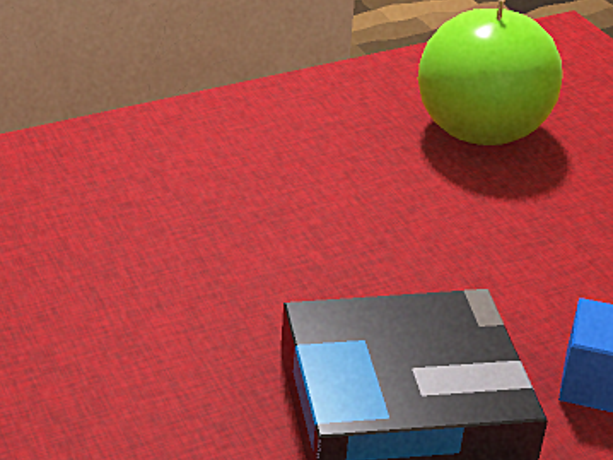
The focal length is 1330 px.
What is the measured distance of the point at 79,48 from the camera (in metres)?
0.97

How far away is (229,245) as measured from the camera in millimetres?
595

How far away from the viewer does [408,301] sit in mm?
528

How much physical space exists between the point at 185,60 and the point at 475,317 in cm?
54.4

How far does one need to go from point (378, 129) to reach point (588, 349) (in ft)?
0.67

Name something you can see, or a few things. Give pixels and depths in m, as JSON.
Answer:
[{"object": "cube", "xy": [610, 358], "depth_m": 0.510}, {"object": "box", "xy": [408, 389], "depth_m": 0.488}]

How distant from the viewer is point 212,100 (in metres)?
0.69

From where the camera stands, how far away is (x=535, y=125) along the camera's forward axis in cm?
65.0

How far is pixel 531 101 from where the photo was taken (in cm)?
63.6

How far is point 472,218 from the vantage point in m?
0.62

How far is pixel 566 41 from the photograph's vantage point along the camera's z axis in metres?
0.76

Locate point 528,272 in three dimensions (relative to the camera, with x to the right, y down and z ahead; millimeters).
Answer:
(96, 19, 592)

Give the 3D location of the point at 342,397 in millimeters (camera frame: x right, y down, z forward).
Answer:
(13, 60, 483)
